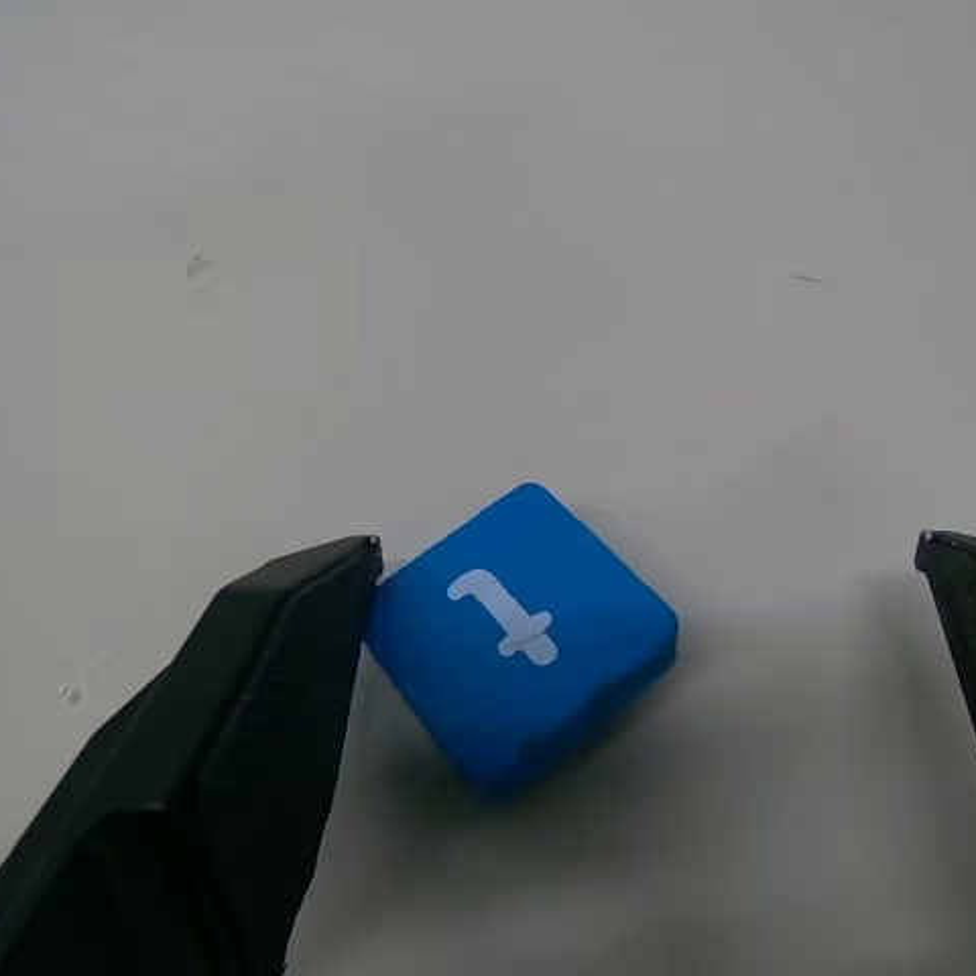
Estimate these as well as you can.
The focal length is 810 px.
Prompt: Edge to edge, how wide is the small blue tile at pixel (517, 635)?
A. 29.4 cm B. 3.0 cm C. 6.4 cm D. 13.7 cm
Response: B.

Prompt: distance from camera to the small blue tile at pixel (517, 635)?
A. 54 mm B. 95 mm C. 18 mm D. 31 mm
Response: B.

